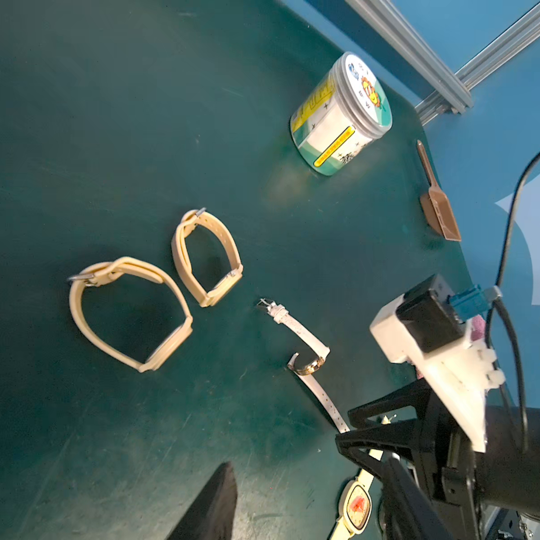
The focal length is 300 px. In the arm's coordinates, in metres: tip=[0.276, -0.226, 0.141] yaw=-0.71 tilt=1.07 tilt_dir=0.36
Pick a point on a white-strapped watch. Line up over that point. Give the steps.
White-strapped watch: pixel (196, 218)
Spot straight below the gripper: (169, 451)
Offset right in the picture ≈ -0.012 m (measured parallel to the ground, though from here the point appears right of the landing spot)
Offset up in the picture ≈ 0.143 m
Picture right, in the arm's axes = (cos(yaw), sin(yaw)) = (cos(-0.71), sin(-0.71)) = (0.758, -0.652)
Picture up, in the arm's axes = (-sin(yaw), cos(yaw)) = (0.652, 0.758)
Move = offset right * picture right + offset up * picture up = -0.012 * (0.758, -0.652) + 0.143 * (0.652, 0.758) = (0.084, 0.116) m
New position = tip + move = (0.276, -0.226) + (0.084, 0.116) = (0.360, -0.110) m
Distance to move = sqrt(0.084^2 + 0.116^2) = 0.143 m
Already lined up (within 0.02 m)? 0.143 >= 0.02, so no
